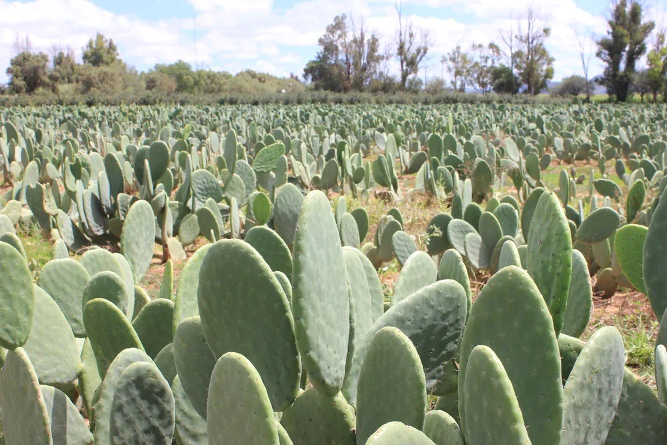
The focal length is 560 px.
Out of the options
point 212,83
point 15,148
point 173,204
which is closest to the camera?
point 173,204

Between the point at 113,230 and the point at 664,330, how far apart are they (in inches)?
162

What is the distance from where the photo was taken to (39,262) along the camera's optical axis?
4.33 m

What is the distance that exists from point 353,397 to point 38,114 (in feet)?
58.0

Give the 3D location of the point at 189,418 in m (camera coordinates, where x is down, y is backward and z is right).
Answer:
(0.45, -1.28, -0.33)

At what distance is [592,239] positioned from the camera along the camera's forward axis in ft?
10.9

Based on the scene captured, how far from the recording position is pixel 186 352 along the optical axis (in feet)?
3.88

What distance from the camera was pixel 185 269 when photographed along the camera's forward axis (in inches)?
55.2

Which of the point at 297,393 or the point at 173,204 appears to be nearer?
the point at 297,393

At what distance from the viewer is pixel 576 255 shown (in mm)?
1485

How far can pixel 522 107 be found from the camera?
21.3m

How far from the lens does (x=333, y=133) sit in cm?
965

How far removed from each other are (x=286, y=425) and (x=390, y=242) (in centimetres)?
251

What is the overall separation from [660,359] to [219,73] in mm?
59804

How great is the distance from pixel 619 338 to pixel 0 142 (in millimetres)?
8216

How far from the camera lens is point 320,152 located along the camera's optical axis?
25.9 feet

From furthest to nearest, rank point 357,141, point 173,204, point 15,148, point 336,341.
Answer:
point 357,141 → point 15,148 → point 173,204 → point 336,341

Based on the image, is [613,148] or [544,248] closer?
[544,248]

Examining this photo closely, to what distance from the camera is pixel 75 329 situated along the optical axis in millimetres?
1683

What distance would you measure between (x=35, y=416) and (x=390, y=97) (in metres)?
28.1

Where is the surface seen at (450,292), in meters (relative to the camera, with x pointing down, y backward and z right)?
(0.15, -1.21, 0.25)

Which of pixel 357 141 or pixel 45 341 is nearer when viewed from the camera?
pixel 45 341

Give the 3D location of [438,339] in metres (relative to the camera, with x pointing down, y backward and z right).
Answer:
(0.26, -1.24, 0.23)
